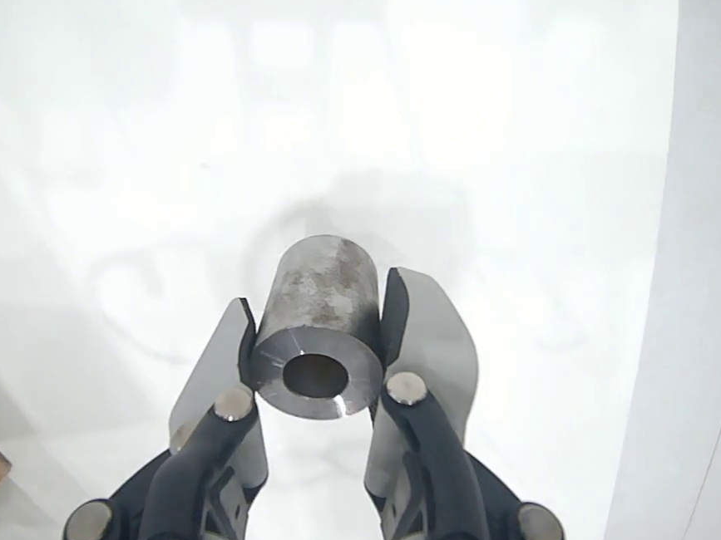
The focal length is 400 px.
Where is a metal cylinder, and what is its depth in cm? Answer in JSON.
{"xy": [315, 358], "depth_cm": 10.4}
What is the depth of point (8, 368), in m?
0.244
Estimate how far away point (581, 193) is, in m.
0.143
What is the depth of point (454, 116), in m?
0.136
